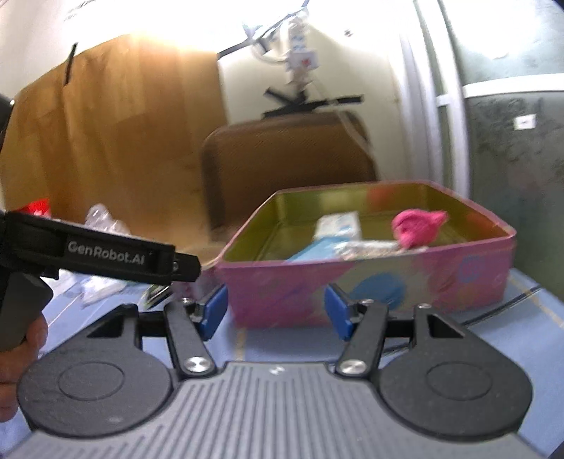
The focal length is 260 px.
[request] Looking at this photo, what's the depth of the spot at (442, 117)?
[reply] about 44.9 cm
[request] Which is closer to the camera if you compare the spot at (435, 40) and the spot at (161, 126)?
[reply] the spot at (435, 40)
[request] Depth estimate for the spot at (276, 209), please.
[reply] about 50.3 cm
